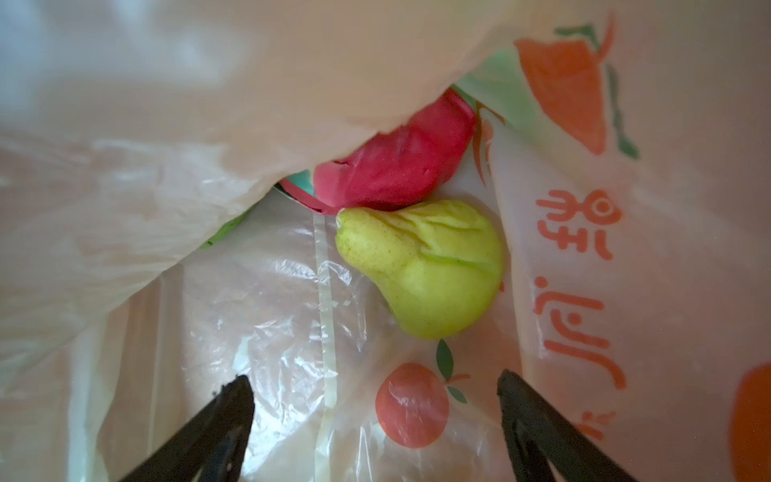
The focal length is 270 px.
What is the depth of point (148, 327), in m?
0.173
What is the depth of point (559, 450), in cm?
6.5
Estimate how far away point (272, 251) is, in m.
0.189
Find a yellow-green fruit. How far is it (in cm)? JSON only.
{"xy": [427, 250], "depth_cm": 12.3}
